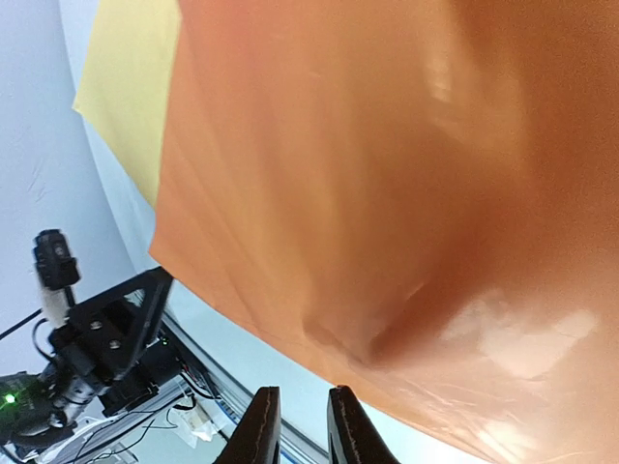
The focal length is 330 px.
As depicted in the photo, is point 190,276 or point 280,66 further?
point 190,276

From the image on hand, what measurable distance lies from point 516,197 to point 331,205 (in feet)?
0.212

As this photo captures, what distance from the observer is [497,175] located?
0.230ft

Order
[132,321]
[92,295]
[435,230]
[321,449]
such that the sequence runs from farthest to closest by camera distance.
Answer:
[92,295]
[321,449]
[132,321]
[435,230]

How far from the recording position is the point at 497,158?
2.69 inches

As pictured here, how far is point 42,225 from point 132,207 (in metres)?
0.240

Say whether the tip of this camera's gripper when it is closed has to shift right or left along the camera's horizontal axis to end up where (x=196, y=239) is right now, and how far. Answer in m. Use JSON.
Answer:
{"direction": "left", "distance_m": 0.078}

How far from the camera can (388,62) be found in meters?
0.078

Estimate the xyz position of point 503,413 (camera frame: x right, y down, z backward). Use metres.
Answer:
(0.074, 0.067, -0.096)

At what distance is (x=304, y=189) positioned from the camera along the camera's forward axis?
0.125 metres

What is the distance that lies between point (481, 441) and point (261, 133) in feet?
0.529

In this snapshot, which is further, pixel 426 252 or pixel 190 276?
pixel 190 276

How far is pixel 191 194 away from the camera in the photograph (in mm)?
208

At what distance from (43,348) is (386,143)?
664 mm

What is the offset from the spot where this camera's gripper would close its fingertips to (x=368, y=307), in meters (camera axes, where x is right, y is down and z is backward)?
(0.024, -0.021, -0.034)

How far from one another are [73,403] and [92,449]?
0.519 metres

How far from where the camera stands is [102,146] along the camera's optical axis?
39.6 cm

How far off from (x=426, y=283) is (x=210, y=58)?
0.420 feet

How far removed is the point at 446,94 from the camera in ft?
0.233

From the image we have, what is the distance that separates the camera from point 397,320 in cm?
11.8

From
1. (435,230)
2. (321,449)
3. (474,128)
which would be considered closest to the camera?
(474,128)

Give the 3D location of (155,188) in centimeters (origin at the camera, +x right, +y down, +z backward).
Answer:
(-12.2, -3.6, -25.7)

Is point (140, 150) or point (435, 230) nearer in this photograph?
point (435, 230)

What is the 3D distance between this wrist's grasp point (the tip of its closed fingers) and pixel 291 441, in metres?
0.261

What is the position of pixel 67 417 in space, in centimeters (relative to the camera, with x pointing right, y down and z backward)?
(-23.2, 18.2, -23.7)

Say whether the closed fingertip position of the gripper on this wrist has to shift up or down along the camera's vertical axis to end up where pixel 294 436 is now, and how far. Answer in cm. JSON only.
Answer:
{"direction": "down", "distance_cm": 15.4}

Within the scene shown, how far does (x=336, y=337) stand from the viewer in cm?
15.4
